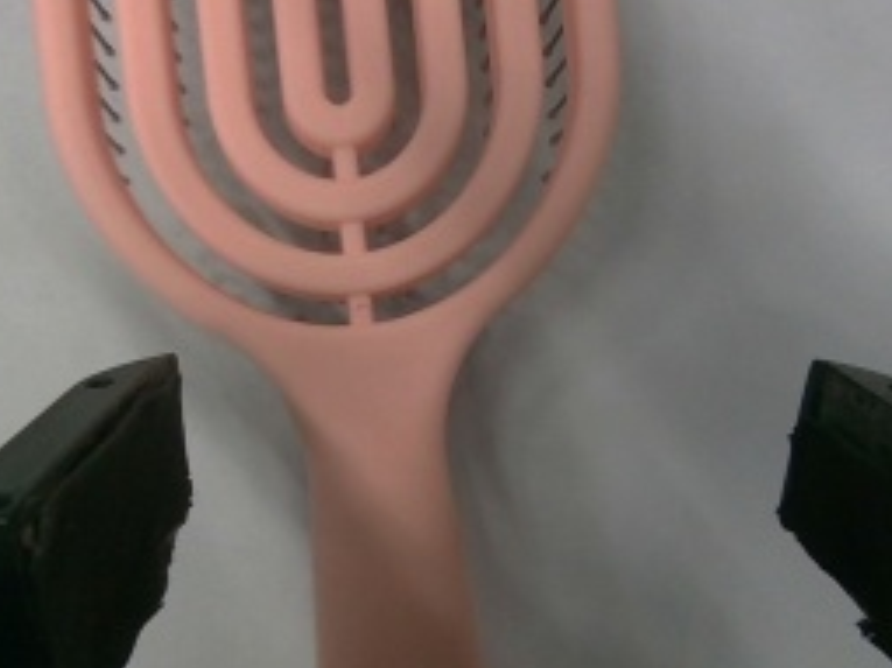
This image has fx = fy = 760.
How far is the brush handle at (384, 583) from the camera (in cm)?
10.9
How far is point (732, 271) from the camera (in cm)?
13.2
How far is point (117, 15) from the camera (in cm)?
9.8
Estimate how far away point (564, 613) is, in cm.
13.1
